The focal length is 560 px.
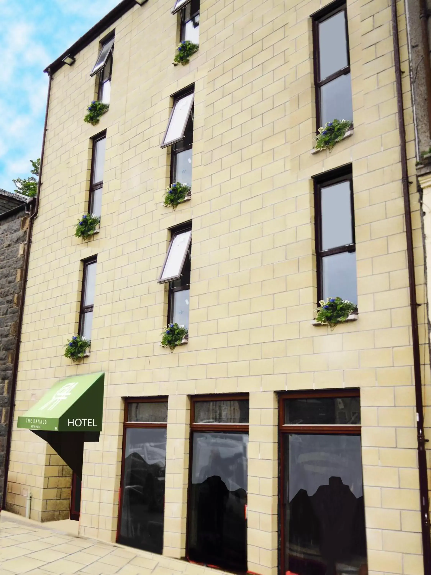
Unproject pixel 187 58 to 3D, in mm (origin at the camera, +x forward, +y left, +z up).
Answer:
(12852, 648, 5289)

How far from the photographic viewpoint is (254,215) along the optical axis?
34.1 ft

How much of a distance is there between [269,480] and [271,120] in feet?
21.2

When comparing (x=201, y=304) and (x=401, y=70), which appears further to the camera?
(x=201, y=304)

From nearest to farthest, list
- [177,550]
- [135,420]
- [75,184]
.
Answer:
[177,550] → [135,420] → [75,184]

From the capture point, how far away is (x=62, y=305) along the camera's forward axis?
14844 mm

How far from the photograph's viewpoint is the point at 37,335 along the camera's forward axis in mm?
15508

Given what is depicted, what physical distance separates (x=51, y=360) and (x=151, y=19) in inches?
363

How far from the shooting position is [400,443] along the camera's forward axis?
7.58 metres

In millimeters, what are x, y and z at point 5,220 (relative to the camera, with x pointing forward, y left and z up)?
(18078, 6824, 2187)

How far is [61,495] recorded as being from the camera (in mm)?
14141

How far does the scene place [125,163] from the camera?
14.0 meters

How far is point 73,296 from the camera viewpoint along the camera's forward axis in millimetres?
14531

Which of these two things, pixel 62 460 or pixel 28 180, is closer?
pixel 62 460

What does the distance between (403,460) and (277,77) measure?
718 cm

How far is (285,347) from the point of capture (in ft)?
30.6

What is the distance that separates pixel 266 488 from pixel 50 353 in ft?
25.9

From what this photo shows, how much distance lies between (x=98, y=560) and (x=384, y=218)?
7.85 metres

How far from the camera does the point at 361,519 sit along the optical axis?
7969 mm

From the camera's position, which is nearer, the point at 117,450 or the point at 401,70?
the point at 401,70

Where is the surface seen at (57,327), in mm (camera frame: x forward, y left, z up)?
(14789, 4203, -1067)

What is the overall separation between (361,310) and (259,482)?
330 cm

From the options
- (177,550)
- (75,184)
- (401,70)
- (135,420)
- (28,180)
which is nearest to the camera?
(401,70)
